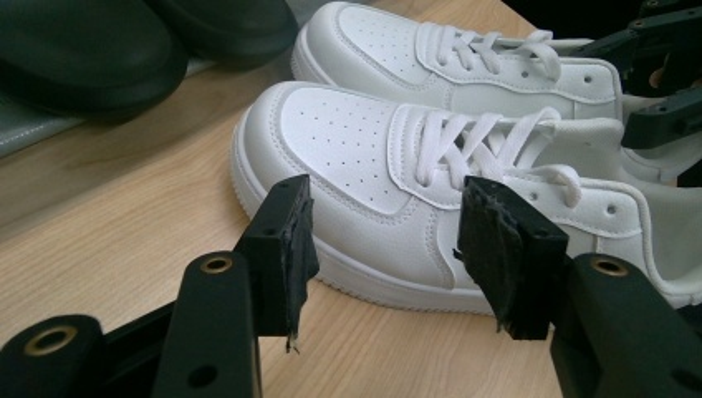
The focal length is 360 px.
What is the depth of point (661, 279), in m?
0.176
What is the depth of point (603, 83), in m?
0.198
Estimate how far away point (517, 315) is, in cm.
7.9
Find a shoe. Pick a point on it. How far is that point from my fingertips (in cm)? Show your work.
Where the fingertips would meet: at (381, 222), depth ≈ 11.4 cm
Shoe: at (429, 63), depth ≈ 21.9 cm
Ahead = object depth − fingertip depth = 21.9 − 11.4 = 10.5 cm
Right of the fingertips ≈ 3.8 cm
Down from the fingertips ≈ -9.0 cm
Total distance = √(ahead² + right² + down²) = √(10.5² + 3.8² + (-9.0)²) = 14.3 cm
